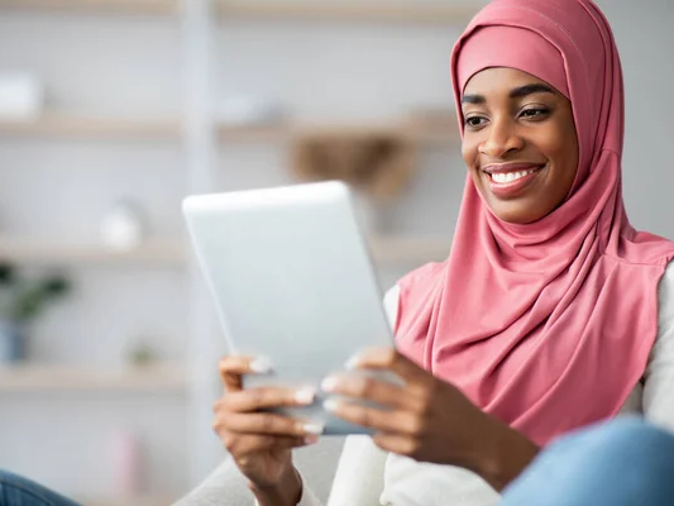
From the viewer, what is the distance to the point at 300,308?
3.61ft

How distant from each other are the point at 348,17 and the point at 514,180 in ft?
8.41

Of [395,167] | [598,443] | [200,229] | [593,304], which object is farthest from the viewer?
[395,167]

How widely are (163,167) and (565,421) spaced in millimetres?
2812

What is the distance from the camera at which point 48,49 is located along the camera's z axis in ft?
12.8

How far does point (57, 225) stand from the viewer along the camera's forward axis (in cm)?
390

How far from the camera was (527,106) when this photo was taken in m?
1.39

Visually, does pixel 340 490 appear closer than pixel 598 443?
No

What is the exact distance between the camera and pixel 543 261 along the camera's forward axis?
1434 mm

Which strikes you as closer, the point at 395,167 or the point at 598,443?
the point at 598,443

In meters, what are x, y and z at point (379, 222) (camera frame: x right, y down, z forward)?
(0.16, -0.11, 3.90)

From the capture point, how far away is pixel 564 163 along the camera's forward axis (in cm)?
140

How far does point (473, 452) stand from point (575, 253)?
464mm

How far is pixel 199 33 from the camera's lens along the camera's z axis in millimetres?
3702

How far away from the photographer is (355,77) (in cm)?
393

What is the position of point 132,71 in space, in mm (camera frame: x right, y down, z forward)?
(-749, -663, 3901)

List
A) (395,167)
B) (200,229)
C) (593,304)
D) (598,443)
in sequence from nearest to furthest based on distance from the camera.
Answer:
(598,443)
(200,229)
(593,304)
(395,167)

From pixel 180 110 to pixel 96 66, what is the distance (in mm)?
356

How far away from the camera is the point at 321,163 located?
3786 millimetres

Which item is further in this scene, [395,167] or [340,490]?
[395,167]

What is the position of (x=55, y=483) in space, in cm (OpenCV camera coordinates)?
(-103, 84, 391)

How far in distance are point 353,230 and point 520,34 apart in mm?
522

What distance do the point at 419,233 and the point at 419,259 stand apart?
21 cm
